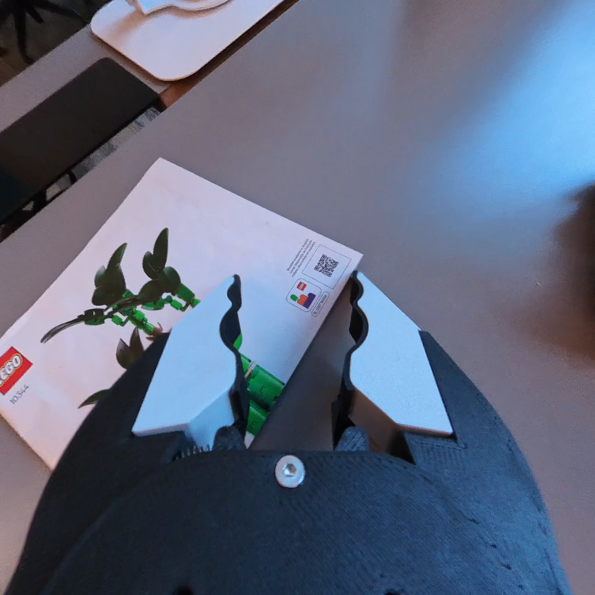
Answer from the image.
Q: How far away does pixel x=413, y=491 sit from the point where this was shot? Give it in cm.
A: 4.7 cm from the camera.
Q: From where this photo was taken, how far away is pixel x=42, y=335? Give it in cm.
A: 16.5 cm, roughly.
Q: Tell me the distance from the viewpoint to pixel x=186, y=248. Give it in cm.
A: Roughly 17.2 cm from the viewpoint.
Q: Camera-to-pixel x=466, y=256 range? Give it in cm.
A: I'd say 14.9 cm.
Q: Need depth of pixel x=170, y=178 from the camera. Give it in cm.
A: Pixel x=170, y=178 sits about 19.1 cm away.
